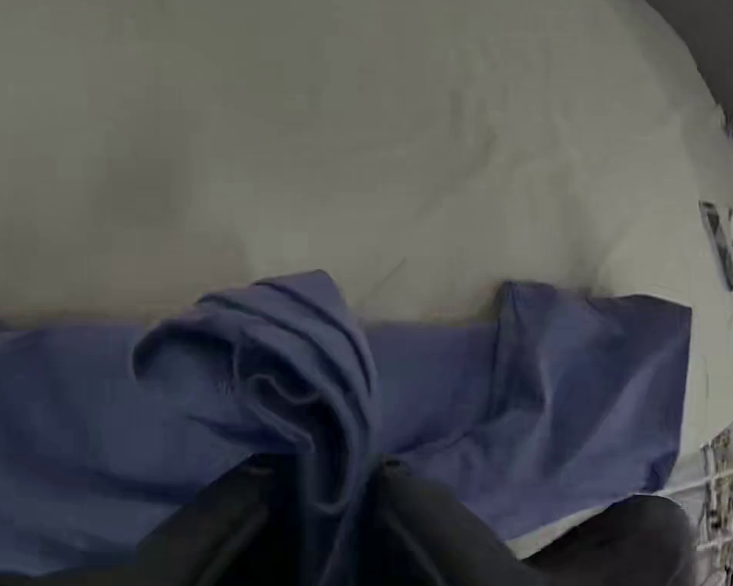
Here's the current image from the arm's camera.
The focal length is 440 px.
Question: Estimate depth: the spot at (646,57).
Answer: 60.6 cm

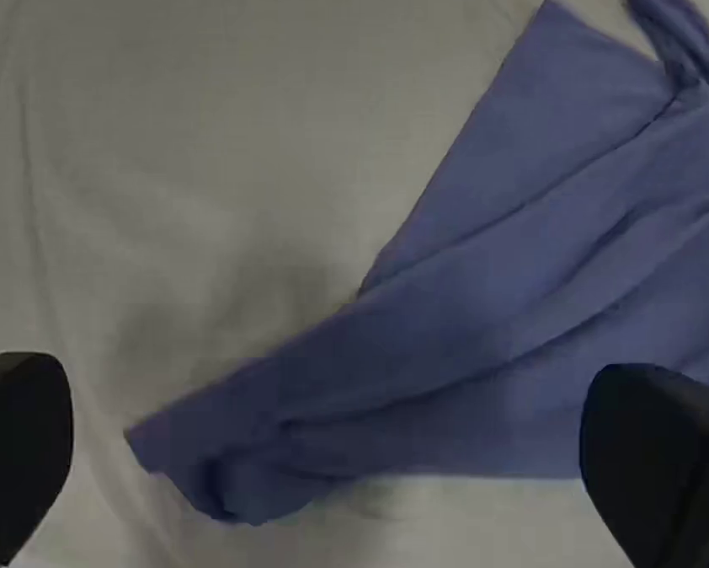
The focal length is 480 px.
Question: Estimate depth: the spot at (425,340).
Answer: 21.5 cm

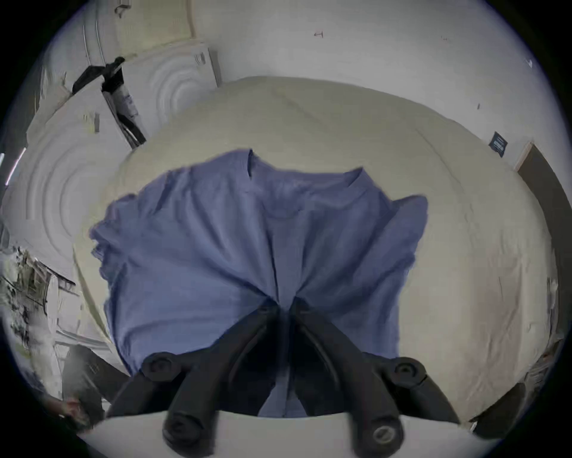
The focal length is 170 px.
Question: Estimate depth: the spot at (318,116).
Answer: 31.8 cm

